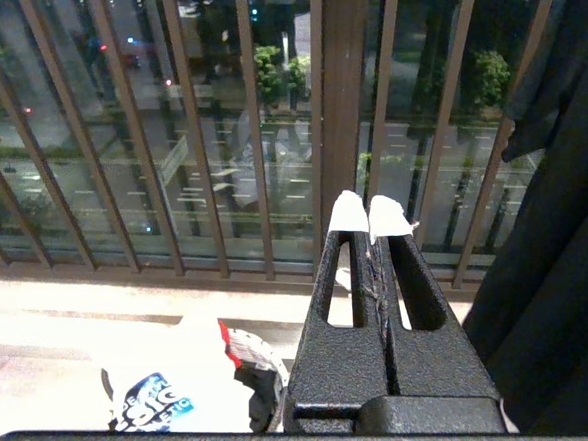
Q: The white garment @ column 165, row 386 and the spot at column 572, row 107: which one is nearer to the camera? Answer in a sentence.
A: Of the white garment @ column 165, row 386 and the spot at column 572, row 107, the one in front from the camera's view is the spot at column 572, row 107.
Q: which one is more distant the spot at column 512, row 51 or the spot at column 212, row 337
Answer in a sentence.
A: Of the spot at column 512, row 51 and the spot at column 212, row 337, the camera is farther from the spot at column 212, row 337.
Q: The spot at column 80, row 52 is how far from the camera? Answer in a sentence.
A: From the lens, the spot at column 80, row 52 is about 796 mm away.
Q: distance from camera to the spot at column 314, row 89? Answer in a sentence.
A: The camera sees the spot at column 314, row 89 at a depth of 779 mm.
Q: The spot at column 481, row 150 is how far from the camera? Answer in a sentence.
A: Relative to the camera, the spot at column 481, row 150 sits at a depth of 823 mm.
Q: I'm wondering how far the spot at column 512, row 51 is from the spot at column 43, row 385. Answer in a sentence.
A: The Euclidean distance from the spot at column 43, row 385 to the spot at column 512, row 51 measures 1541 mm.
